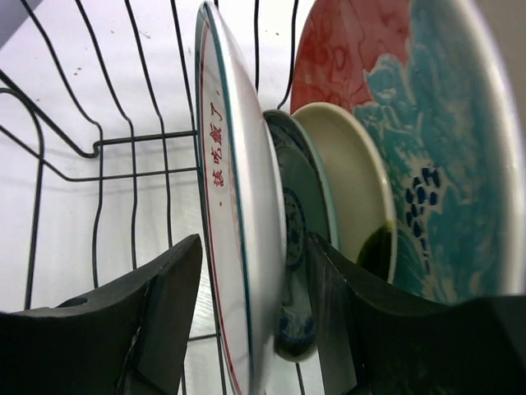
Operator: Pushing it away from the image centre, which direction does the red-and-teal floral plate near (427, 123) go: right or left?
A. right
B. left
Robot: A.
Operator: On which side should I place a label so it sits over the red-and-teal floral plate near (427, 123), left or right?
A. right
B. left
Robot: A.
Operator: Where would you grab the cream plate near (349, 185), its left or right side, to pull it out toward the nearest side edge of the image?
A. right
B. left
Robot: A.
